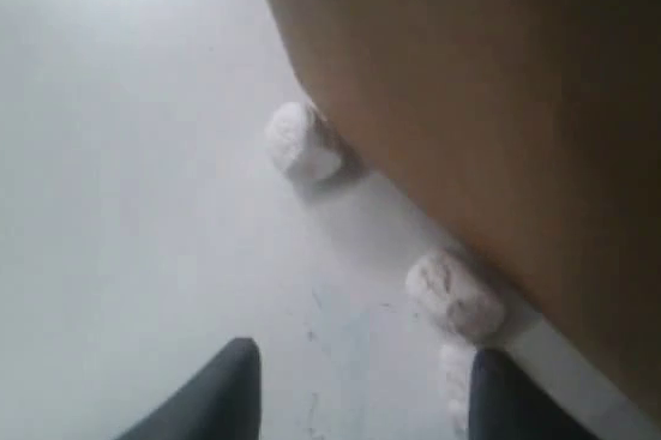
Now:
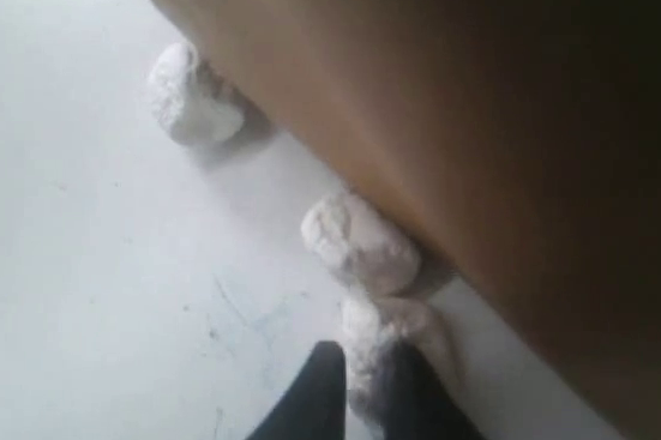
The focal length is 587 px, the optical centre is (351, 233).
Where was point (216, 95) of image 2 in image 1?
[326, 144]
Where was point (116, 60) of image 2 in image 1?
[235, 109]
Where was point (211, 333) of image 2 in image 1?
[309, 333]
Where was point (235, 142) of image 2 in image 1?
[331, 180]
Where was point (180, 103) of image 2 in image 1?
[298, 150]
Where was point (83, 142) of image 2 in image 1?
[206, 174]
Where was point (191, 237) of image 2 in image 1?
[294, 256]
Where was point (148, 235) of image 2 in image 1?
[259, 252]
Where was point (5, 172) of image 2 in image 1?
[140, 194]
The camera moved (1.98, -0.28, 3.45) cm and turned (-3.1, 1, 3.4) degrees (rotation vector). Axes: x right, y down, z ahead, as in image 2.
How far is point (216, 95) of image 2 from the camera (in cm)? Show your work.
In image 1: (326, 144)
Lens distortion: small
With the camera's turn undone = (326, 144) rotated by (3.1, -1, -3.4) degrees = (309, 113)
Disparity in x = 309 - 216 = 93 px
Pixels from centre = 309 - 351 = -42 px
Depth = (focal length · move right - pixels from centre · move ahead) / disparity = (587 · 1.98 - (-42) · 3.45) / 93 = (1162.26 - (-144.9)) / 93 = 1307.16 / 93 = 14.1 cm
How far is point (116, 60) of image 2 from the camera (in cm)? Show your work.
In image 1: (235, 109)
Lens distortion: small
With the camera's turn undone = (235, 109) rotated by (3.1, -1, -3.4) degrees = (215, 82)
Disparity in x = 215 - 116 = 99 px
Pixels from centre = 215 - 351 = -136 px
Depth = (focal length · move right - pixels from centre · move ahead) / disparity = (587 · 1.98 - (-136) · 3.45) / 99 = (1162.26 - (-469.2)) / 99 = 1631.46 / 99 = 16.5 cm
